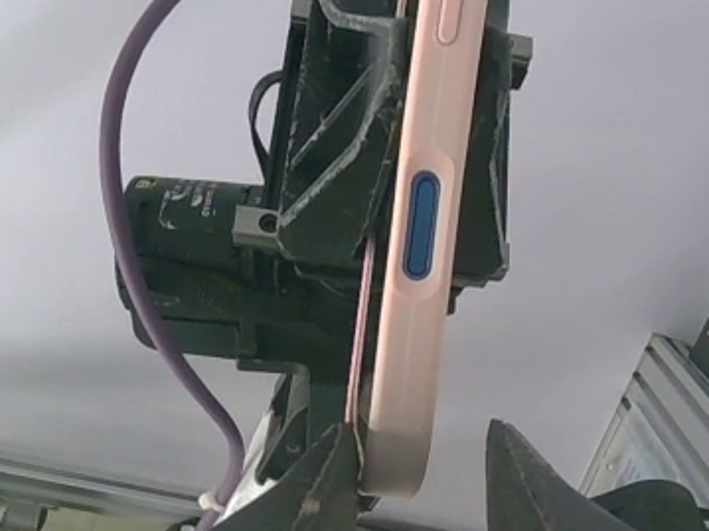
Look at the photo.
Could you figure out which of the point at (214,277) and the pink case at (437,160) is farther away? point at (214,277)
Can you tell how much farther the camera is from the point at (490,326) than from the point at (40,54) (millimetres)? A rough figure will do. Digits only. 95
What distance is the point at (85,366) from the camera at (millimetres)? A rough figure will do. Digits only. 724
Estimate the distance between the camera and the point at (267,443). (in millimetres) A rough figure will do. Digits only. 333
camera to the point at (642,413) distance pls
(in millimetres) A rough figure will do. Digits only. 694
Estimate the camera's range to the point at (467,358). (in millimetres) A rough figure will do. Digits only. 731
